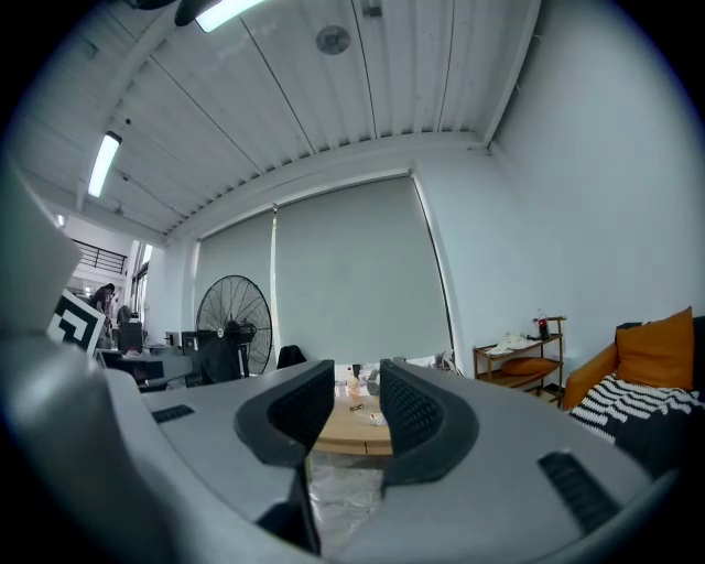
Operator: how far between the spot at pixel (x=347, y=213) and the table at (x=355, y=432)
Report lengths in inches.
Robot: 73.2
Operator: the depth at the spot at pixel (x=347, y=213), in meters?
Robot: 1.740
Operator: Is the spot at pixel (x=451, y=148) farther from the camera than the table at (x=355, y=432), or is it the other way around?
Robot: spot at pixel (x=451, y=148)
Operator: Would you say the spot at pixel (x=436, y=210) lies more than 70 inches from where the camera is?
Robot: no
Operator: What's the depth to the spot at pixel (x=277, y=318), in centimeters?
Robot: 167.3
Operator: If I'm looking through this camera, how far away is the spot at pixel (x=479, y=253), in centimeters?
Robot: 121.4
